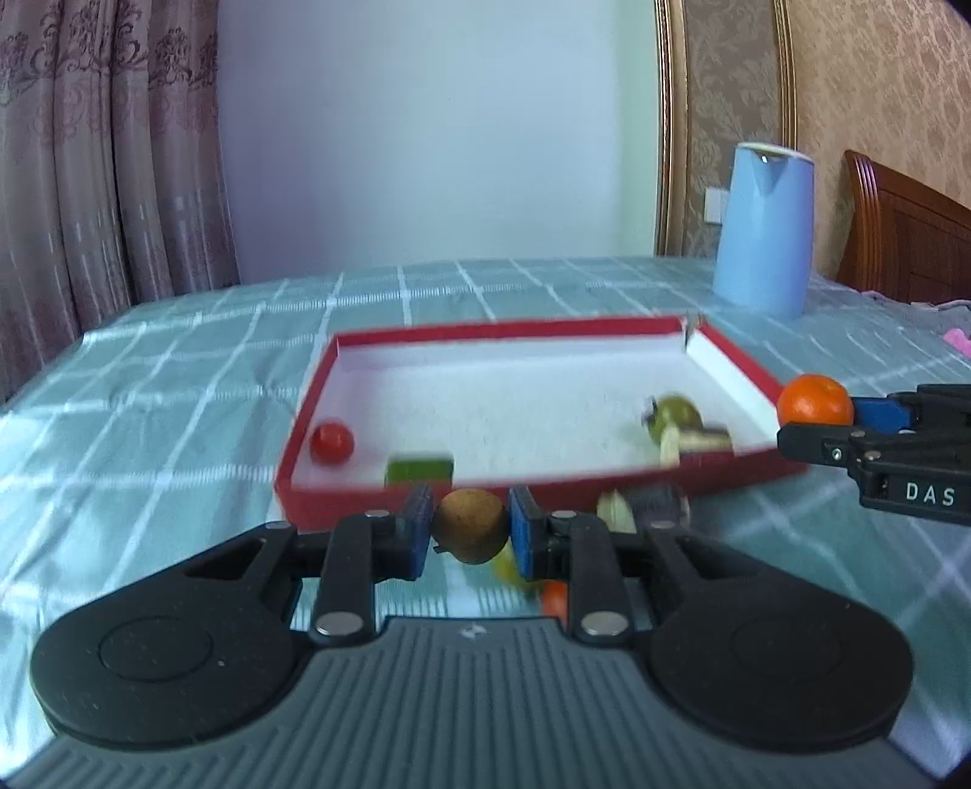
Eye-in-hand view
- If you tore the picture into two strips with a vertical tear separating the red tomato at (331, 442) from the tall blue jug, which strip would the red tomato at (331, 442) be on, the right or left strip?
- Left.
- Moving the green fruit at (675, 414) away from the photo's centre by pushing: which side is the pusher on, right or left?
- Left.
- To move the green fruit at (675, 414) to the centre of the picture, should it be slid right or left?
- Left.
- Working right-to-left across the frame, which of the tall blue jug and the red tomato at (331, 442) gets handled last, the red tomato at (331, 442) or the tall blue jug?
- The red tomato.
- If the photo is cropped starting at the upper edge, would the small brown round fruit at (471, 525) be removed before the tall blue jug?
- No.
